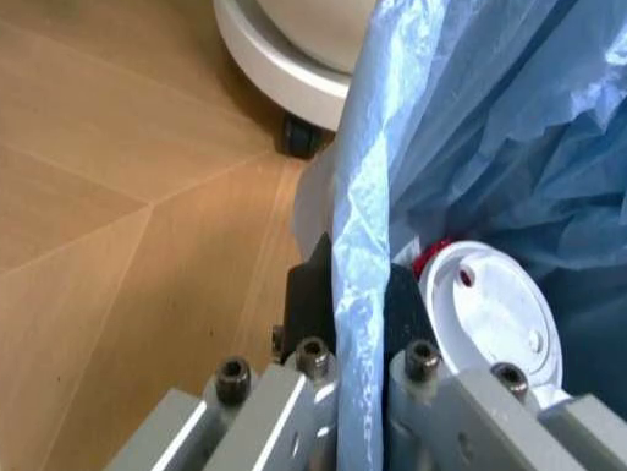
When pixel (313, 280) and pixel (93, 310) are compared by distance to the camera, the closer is pixel (313, 280).
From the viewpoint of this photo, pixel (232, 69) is 571 mm away.
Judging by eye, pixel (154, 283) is 439 mm from the camera.
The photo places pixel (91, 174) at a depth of 476 mm.
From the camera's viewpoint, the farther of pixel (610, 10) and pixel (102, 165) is pixel (102, 165).
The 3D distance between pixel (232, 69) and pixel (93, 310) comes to 306 mm.
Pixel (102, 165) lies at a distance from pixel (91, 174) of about 15 mm.
